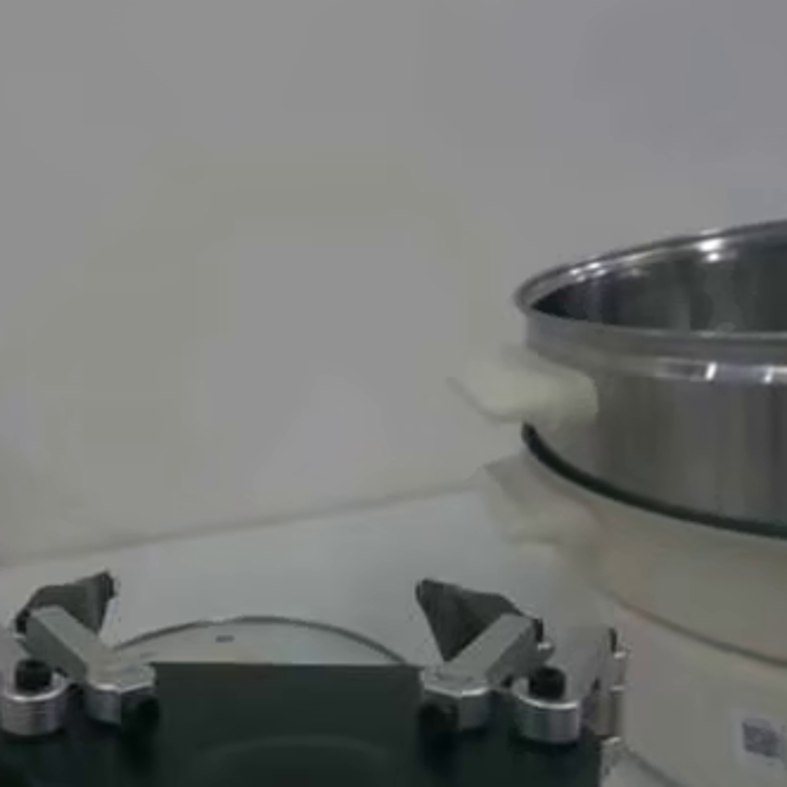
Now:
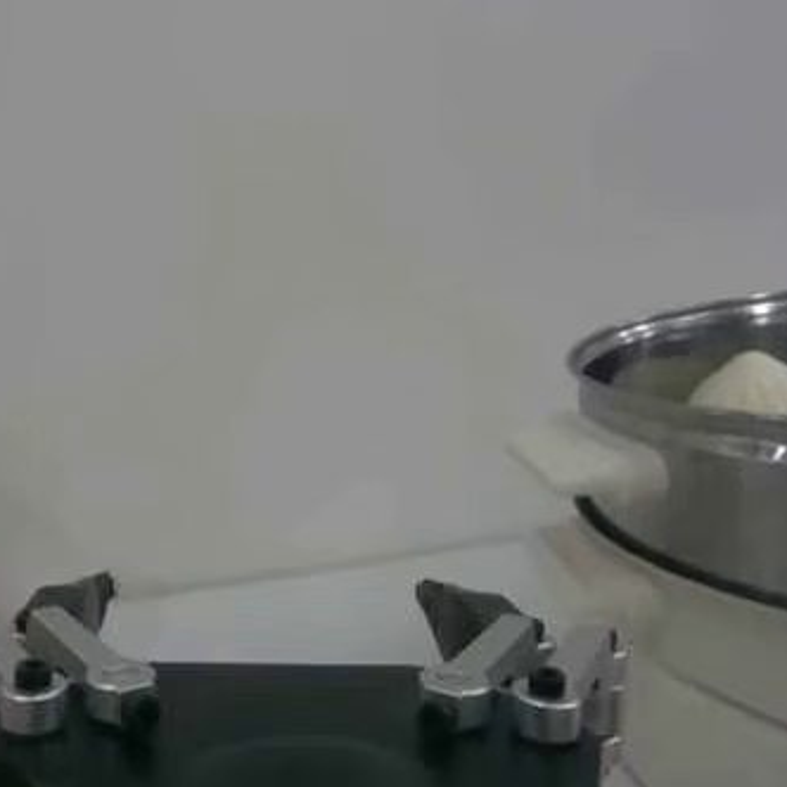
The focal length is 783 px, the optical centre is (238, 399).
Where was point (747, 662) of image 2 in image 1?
[674, 580]
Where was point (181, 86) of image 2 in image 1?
[146, 34]
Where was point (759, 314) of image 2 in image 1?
[709, 250]
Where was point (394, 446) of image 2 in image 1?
[366, 394]
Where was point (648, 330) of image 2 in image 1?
[600, 268]
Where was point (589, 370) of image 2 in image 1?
[538, 306]
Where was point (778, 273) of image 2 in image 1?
[749, 214]
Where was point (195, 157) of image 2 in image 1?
[162, 106]
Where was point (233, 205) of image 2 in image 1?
[201, 154]
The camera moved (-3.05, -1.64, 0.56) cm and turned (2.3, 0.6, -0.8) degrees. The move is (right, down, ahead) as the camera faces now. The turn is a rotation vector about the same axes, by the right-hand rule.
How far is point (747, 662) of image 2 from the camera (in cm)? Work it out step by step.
Same point in image 1: (674, 580)
Lens distortion: small
Without the rotation = (674, 580) rotated by (-2.3, -0.6, 0.8) degrees = (665, 618)
Parallax in x = 665 − 747 = -82 px
Pixels from centre = 665 − 238 = 427 px
Depth = (focal length × move right − pixels from centre × move ahead) / parallax = (783 × (-3.05) − 427 × 0.56) / (-82) = (-2388.15 − 239.12) / (-82) = -2627.27 / (-82) = 32.0 cm
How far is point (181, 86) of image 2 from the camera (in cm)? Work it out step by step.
Same point in image 1: (146, 34)
Lens distortion: small
Without the rotation = (146, 34) rotated by (-2.3, -0.6, 0.8) degrees = (144, 70)
Parallax in x = 144 − 181 = -37 px
Pixels from centre = 144 − 238 = -94 px
Depth = (focal length × move right − pixels from centre × move ahead) / parallax = (783 × (-3.05) − (-94) × 0.56) / (-37) = (-2388.15 − (-52.64)) / (-37) = -2335.51 / (-37) = 63.1 cm
